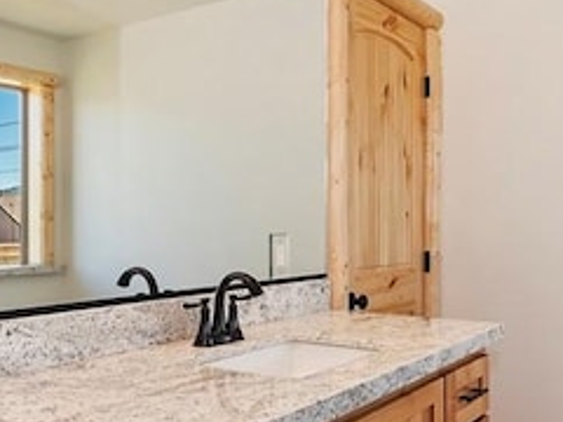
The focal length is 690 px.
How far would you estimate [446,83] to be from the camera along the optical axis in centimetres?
312

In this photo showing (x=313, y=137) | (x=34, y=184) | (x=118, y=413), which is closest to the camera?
(x=118, y=413)

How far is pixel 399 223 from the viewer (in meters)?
2.81

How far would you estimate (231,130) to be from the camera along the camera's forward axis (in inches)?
80.7

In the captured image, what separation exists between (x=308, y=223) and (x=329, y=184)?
0.53 ft

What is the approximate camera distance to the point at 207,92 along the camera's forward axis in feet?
6.52

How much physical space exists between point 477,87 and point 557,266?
0.84m

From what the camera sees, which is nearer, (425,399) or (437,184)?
(425,399)

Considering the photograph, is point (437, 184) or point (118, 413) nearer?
point (118, 413)

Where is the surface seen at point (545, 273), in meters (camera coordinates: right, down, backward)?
(1.09, 0.26, -2.88)

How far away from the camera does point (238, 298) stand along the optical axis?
1.84 m

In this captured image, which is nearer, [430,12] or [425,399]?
[425,399]

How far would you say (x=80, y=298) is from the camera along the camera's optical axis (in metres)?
1.50

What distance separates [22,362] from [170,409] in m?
0.42

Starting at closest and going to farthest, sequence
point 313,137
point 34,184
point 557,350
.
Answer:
point 34,184
point 313,137
point 557,350

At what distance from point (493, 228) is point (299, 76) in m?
1.22

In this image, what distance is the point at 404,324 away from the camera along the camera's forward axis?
6.72 ft

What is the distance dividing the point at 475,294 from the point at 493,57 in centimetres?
104

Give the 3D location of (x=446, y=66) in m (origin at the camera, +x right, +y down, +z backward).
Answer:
(0.74, -0.65, -3.13)

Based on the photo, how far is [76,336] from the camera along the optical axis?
145cm

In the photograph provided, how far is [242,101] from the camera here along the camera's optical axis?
6.95ft

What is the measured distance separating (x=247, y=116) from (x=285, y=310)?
620 millimetres

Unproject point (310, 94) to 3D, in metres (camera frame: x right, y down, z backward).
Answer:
(0.10, -0.40, -2.35)
